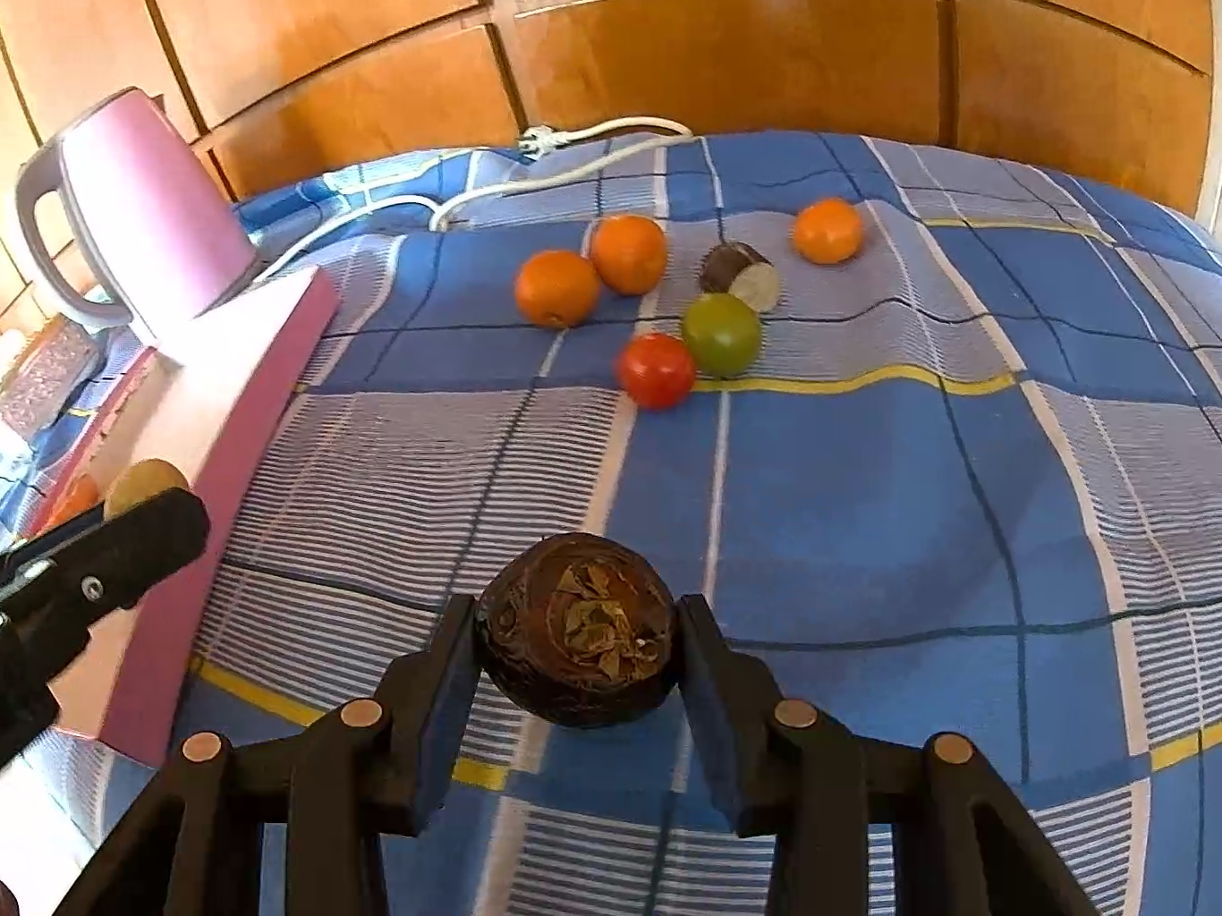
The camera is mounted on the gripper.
(1) Do you know how wide the red tomato seen at (655, 367) is? Roughly is fine.
Solution: 3 cm
(2) Estimate, in the real 3D scene, the distance from the red tomato seen at (655, 367) to the blue checked bedspread seen at (997, 492). Roughly is fine.
Solution: 13 cm
(3) Pick the nearer of the dark brown wrinkled round fruit seen at (575, 629) and the blue checked bedspread.
Solution: The dark brown wrinkled round fruit
